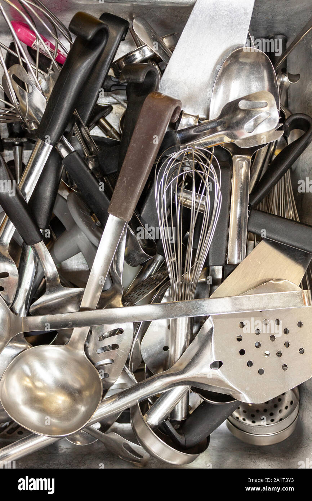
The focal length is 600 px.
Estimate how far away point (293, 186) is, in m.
0.67
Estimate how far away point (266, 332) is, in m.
0.58
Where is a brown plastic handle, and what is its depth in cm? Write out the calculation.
Pixel: (142, 152)
Edges: (117, 216), (165, 95)
Size in pixels = sqrt((165 - 117)^2 + (216 - 95)^2) = 130 px
True size ≈ 11.8 cm
Distance = focal length * true size / size in pixels = 600 * 11.8 / 130 = 54.5 cm
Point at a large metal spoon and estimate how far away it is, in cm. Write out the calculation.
Pixel: (226, 91)
Edges: (235, 263), (245, 47)
Size in pixels = sqrt((245 - 235)^2 + (263 - 47)^2) = 216 px
True size ≈ 22.4 cm
Distance = focal length * true size / size in pixels = 600 * 22.4 / 216 = 62.2 cm
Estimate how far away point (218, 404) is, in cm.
59.0
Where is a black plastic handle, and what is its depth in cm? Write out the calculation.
Pixel: (73, 75)
Edges: (47, 141), (95, 18)
Size in pixels = sqrt((95 - 47)^2 + (141 - 18)^2) = 132 px
True size ≈ 12.4 cm
Distance = focal length * true size / size in pixels = 600 * 12.4 / 132 = 56.4 cm
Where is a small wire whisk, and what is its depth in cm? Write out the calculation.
Pixel: (187, 232)
Edges: (177, 419), (191, 146)
Size in pixels = sqrt((191 - 177)^2 + (419 - 146)^2) = 273 px
True size ≈ 26.8 cm
Distance = focal length * true size / size in pixels = 600 * 26.8 / 273 = 58.9 cm
